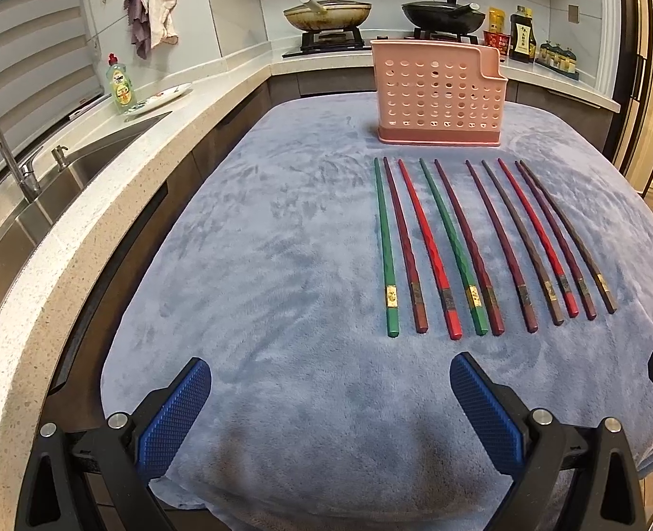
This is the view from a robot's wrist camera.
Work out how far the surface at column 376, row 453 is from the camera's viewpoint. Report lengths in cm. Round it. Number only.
14
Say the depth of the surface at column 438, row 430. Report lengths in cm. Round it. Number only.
14
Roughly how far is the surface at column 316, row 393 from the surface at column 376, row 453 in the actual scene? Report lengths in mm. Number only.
53
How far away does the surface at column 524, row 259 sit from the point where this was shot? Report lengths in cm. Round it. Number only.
22
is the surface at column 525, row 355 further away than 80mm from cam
Yes.
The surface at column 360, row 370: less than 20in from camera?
Yes.
